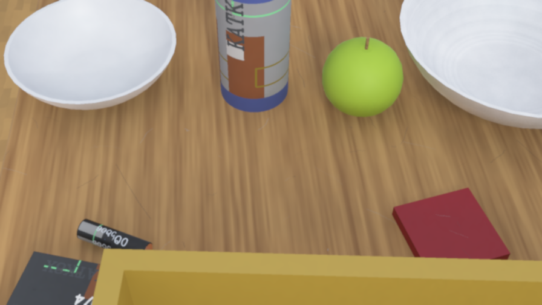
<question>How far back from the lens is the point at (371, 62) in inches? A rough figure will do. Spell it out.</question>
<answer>twenty inches</answer>
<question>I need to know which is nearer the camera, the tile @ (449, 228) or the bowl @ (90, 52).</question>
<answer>the tile</answer>
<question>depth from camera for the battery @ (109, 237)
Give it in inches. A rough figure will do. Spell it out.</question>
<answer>eighteen inches</answer>
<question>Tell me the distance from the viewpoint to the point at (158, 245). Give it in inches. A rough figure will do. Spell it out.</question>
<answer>nineteen inches</answer>
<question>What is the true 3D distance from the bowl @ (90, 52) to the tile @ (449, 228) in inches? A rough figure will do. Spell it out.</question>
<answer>thirteen inches</answer>
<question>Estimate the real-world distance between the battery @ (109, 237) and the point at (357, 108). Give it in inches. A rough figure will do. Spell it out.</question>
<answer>eight inches</answer>
